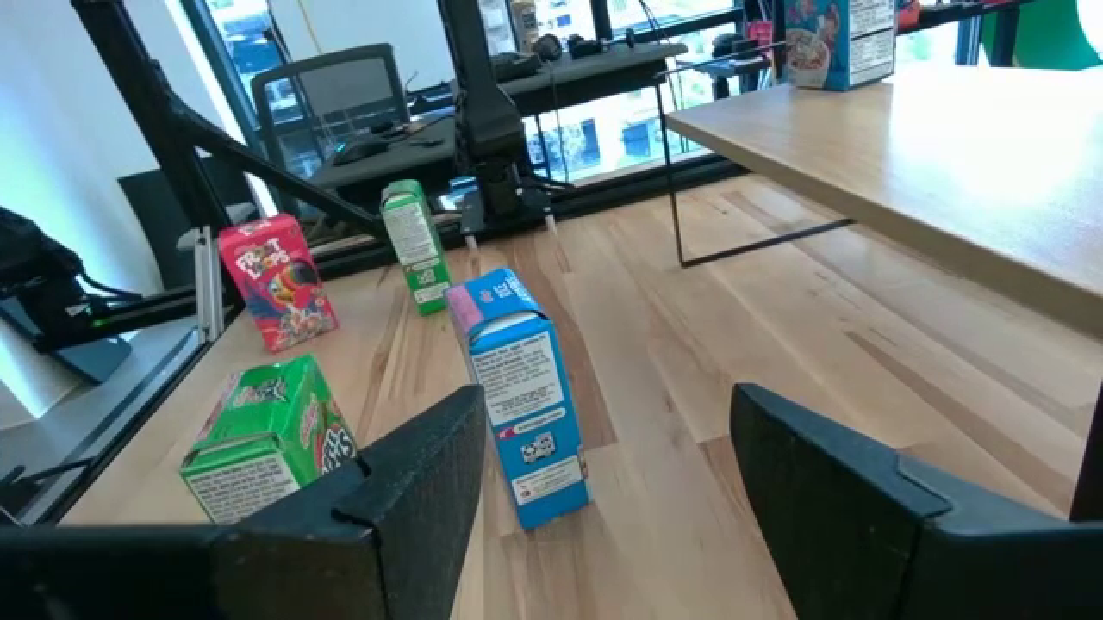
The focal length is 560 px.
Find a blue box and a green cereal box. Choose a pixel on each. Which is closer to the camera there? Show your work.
Blue box: pixel (840, 31), depth ≈ 39.4 cm
Green cereal box: pixel (407, 221), depth ≈ 53.7 cm
Comparison: 39.4 < 53.7
Answer: blue box
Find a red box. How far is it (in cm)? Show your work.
Position in the image: (262, 247)
Opposite edges: (252, 223), (302, 341)
Size in the image = √((302 - 252)² + (341 - 223)²) = 128 px
Actual size ≈ 13.0 cm
Distance from the camera = focal length × actual size / size in the image = 560 × 13.0 / 128 = 56.9 cm
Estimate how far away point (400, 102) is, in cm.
168.7
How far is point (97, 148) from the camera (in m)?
2.99
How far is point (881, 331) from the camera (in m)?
0.39
